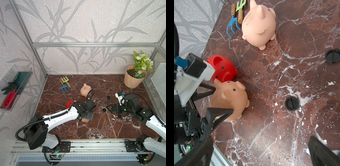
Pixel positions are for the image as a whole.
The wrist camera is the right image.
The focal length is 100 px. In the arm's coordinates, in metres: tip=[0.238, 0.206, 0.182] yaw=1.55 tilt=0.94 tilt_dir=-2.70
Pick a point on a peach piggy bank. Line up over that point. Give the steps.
Peach piggy bank: pixel (232, 97)
Spot straight below the gripper: (297, 129)
Offset right in the picture ≈ -0.144 m
Offset up in the picture ≈ 0.075 m
Picture right, in the arm's axes = (cos(yaw), sin(yaw)) = (cos(1.55), sin(1.55)) = (0.021, 1.000)
Picture up, in the arm's axes = (-sin(yaw), cos(yaw)) = (-1.000, 0.021)
Move = offset right × picture right + offset up × picture up = -0.144 × (0.021, 1.000) + 0.075 × (-1.000, 0.021) = (-0.078, -0.142) m
Target = tip + move = (0.238, 0.206) + (-0.078, -0.142) = (0.160, 0.064) m
Distance to move = √((-0.078)² + (-0.142)²) = 0.162 m
Lined up to begin with (within 0.02 m)? 0.162 ≥ 0.02, so no
